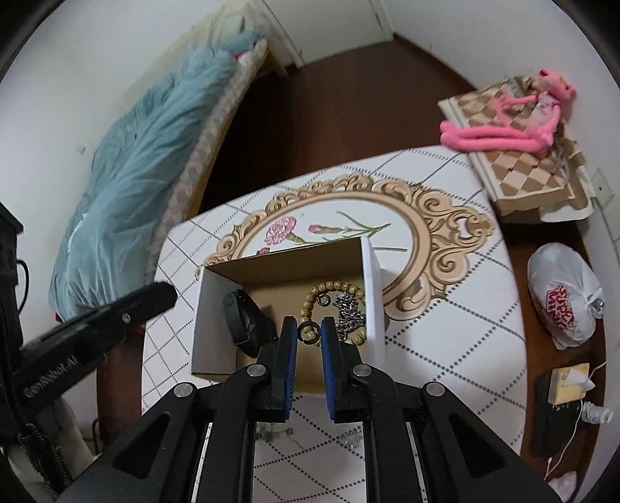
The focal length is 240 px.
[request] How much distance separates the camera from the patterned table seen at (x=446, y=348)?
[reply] approximately 17.9cm
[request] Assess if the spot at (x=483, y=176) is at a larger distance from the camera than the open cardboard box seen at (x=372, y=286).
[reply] yes
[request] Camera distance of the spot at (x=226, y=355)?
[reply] approximately 25.0cm
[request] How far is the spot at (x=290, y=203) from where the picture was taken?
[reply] approximately 32.5cm
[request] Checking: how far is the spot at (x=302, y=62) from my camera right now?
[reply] approximately 158.1cm
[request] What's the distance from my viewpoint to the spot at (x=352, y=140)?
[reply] approximately 95.3cm
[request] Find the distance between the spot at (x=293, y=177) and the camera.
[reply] approximately 100.9cm
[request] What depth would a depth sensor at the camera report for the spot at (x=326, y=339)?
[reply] approximately 10.3cm
